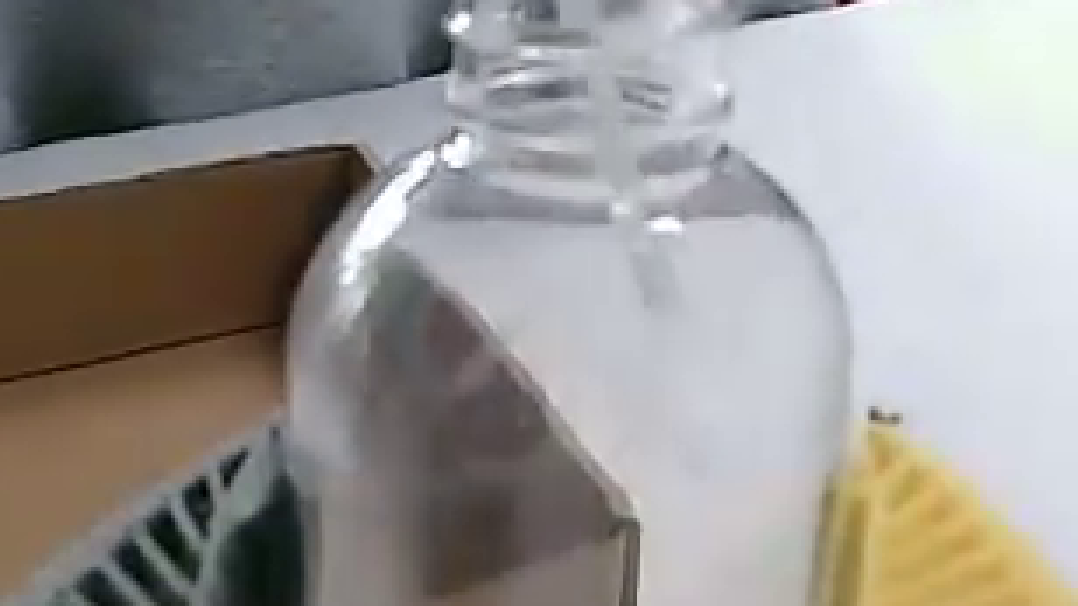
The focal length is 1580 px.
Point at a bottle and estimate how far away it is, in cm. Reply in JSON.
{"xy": [582, 281], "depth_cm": 10.6}
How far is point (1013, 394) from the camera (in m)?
0.397
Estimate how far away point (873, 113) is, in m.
0.522
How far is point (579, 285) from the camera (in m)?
0.106
